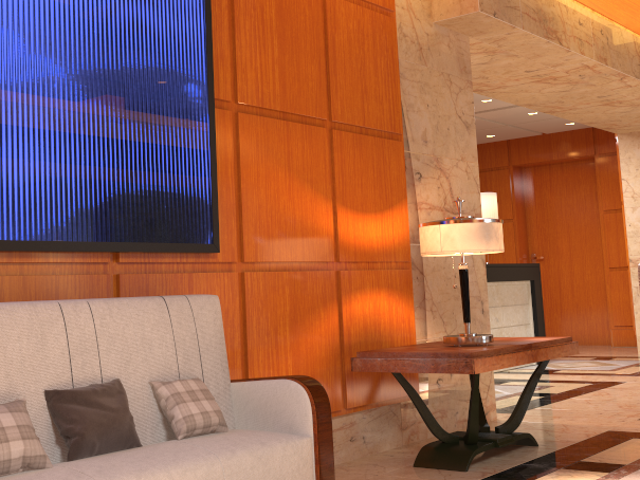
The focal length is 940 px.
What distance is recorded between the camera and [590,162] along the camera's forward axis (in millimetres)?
13823

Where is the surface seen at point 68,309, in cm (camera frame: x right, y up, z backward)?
(-93, -25, -345)

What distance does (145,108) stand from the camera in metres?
4.09

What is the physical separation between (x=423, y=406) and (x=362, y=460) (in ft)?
1.57

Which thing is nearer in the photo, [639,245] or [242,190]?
[242,190]

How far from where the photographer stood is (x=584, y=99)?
9508 millimetres

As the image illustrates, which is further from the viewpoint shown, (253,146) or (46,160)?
(253,146)

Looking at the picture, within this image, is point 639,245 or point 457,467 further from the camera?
point 639,245

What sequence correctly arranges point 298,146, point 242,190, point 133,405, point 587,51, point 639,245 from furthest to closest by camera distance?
1. point 639,245
2. point 587,51
3. point 298,146
4. point 242,190
5. point 133,405

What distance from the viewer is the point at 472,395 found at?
489 cm

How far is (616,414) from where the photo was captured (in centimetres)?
665

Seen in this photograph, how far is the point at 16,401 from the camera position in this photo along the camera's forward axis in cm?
312

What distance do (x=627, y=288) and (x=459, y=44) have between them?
7.48 meters

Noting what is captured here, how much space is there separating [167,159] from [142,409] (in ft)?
3.81

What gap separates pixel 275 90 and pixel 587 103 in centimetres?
567

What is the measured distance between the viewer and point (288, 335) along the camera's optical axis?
4.85m

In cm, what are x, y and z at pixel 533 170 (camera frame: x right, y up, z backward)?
(324, 106, -1436)

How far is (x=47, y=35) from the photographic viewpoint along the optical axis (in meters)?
3.68

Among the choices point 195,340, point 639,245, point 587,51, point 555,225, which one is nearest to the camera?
point 195,340

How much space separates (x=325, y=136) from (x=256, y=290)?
3.47 feet

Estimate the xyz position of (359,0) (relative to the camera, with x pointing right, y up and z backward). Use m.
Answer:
(0.24, 1.47, -5.66)

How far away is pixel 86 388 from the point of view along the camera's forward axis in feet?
11.0

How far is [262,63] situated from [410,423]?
239 cm
